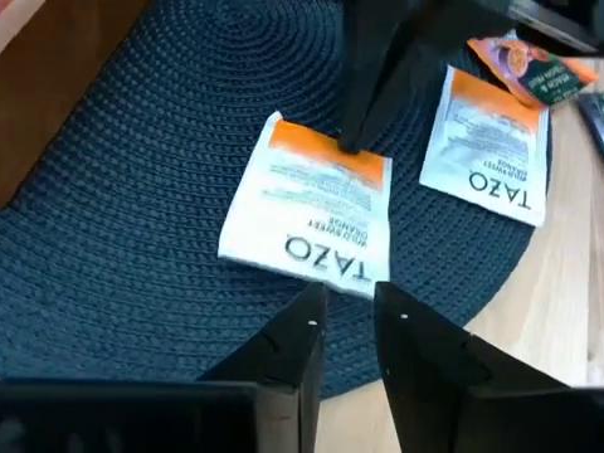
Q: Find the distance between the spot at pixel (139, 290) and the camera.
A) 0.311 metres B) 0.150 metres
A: B
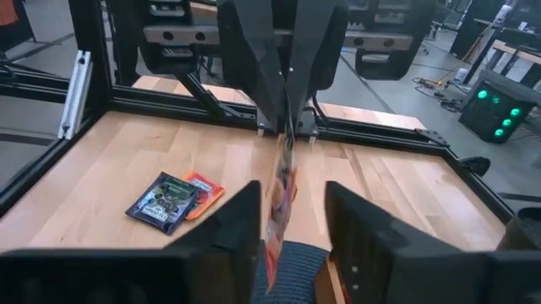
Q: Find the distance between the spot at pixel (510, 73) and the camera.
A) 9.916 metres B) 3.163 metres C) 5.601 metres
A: B
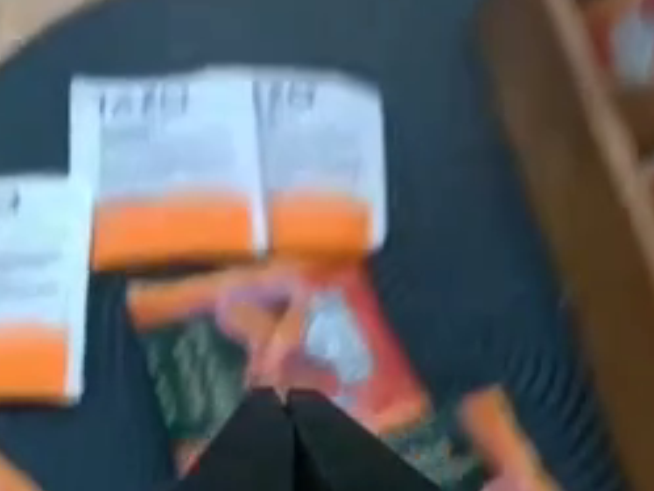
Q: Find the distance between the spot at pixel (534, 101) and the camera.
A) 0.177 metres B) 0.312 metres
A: B
